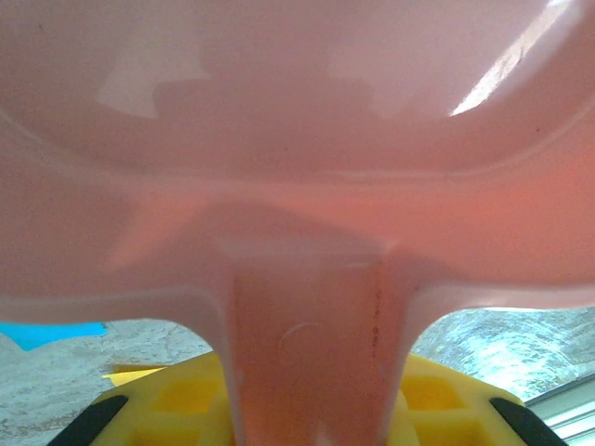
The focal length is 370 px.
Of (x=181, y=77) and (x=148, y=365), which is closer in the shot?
(x=181, y=77)

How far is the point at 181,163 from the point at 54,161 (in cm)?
2.4

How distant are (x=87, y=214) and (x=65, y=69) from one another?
31 mm

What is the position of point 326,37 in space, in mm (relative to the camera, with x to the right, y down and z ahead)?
(5, -35, 69)

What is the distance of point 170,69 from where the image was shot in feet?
0.230

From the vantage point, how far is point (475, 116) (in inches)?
2.92

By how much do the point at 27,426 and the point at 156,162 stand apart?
0.623 ft

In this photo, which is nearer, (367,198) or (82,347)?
(367,198)

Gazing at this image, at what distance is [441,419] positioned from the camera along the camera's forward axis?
59 millimetres

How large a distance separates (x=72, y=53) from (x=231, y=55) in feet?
0.098

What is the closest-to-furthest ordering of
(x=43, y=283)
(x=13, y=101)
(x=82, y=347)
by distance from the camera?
(x=43, y=283) → (x=13, y=101) → (x=82, y=347)

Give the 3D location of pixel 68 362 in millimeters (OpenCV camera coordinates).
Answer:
(-94, 56, 145)

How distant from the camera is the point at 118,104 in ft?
0.235

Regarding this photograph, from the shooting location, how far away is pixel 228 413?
0.061 m

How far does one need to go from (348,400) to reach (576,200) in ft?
0.169

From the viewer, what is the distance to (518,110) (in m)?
0.073

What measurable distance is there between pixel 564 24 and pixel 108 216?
9.1 cm

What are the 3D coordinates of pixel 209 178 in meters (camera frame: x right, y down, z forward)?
(-0.018, -0.009, 0.071)

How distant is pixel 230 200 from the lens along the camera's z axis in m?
0.063

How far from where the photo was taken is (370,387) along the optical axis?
0.056 metres

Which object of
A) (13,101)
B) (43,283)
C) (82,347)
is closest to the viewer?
(43,283)

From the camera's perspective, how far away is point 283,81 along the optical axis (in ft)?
0.234

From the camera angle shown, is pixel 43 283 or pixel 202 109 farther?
pixel 202 109
